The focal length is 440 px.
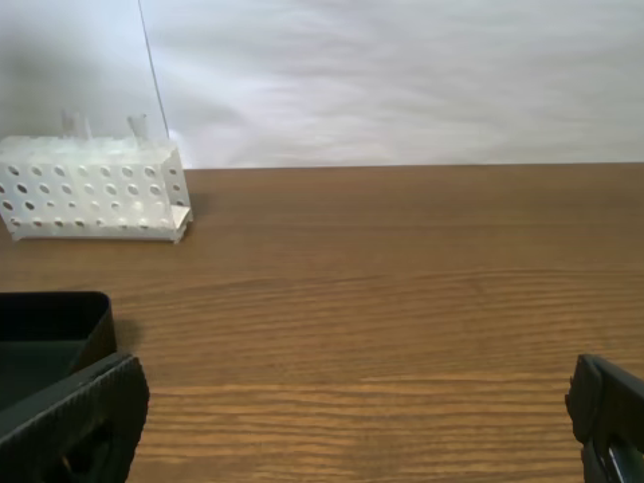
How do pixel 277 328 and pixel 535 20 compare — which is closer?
pixel 277 328

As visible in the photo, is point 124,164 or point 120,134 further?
point 120,134

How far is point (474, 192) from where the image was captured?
1.829 feet

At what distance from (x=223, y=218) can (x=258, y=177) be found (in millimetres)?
112

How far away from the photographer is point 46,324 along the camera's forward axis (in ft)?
1.146

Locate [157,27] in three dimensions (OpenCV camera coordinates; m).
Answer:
(-0.197, -0.258, 0.546)

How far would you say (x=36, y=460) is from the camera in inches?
2.78

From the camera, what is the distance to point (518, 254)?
0.437m

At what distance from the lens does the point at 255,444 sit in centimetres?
27.4

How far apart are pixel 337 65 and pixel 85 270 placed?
0.376 metres

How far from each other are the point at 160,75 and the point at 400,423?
0.509 m

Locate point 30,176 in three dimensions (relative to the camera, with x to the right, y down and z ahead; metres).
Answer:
(-0.283, -0.063, 0.450)

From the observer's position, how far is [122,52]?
1.842ft

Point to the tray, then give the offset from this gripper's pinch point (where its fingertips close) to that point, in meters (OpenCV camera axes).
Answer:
(10, 341), offset (-0.249, 0.046, 0.259)

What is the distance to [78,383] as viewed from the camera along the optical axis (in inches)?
3.31

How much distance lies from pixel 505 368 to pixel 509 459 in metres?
0.073

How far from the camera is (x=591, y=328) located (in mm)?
344

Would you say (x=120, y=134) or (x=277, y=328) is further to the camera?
(x=120, y=134)
